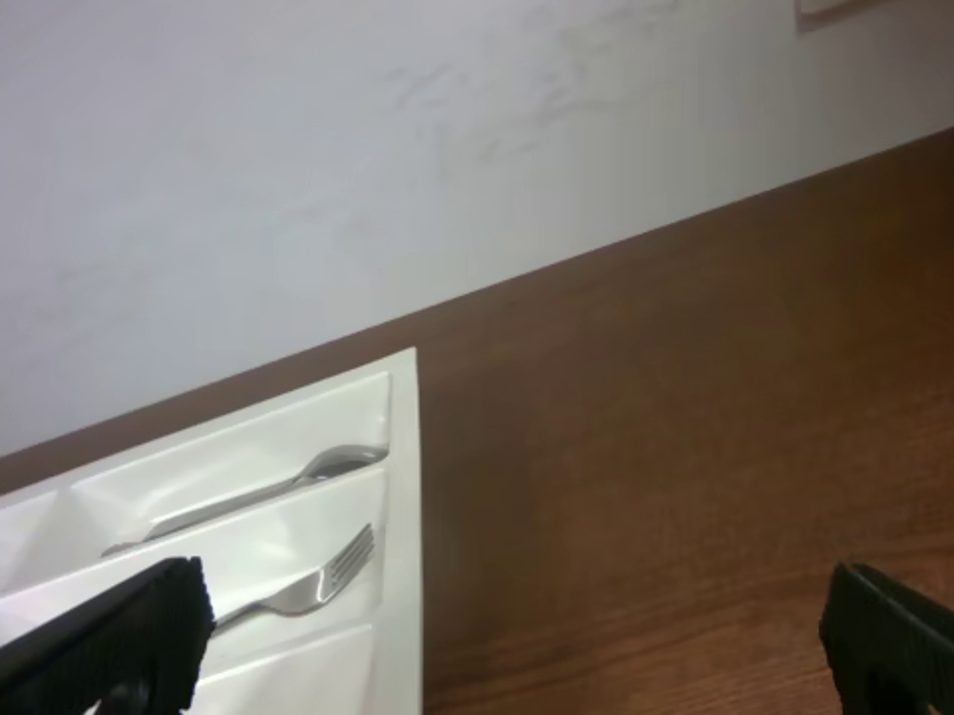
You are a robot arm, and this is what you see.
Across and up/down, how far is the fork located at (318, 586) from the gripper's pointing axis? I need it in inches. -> To line the gripper up with the fork located at (318, 586) in its own frame, it should move 4.1 in left and 7.4 in down.
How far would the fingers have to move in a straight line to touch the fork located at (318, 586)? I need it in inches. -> Measured at the fingertips, my distance to the fork located at (318, 586) is 11.3 in.
